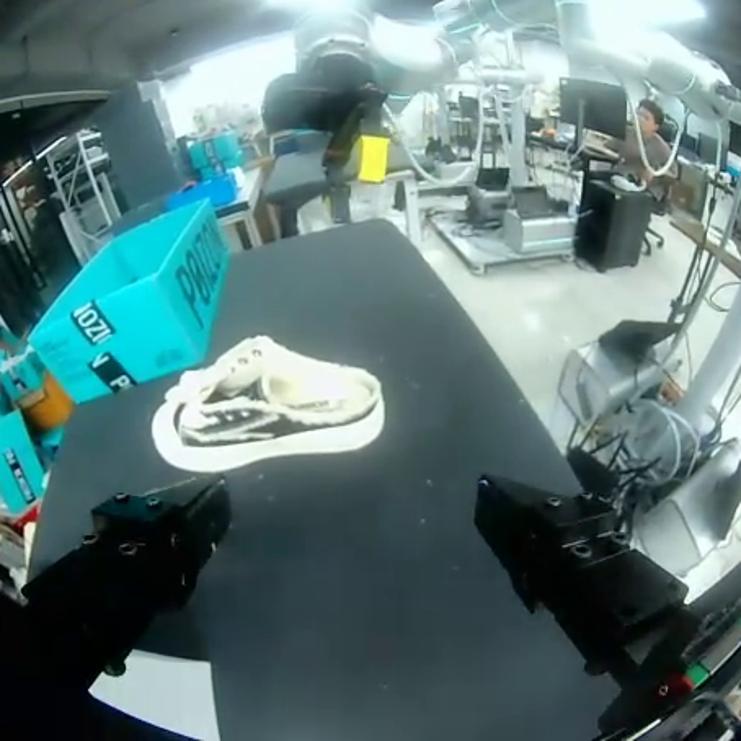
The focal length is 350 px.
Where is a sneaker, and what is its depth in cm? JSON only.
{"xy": [266, 402], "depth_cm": 30.4}
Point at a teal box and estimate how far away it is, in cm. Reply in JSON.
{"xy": [129, 323], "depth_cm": 40.6}
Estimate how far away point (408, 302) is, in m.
0.503
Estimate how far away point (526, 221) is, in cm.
165.6
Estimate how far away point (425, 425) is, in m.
0.346
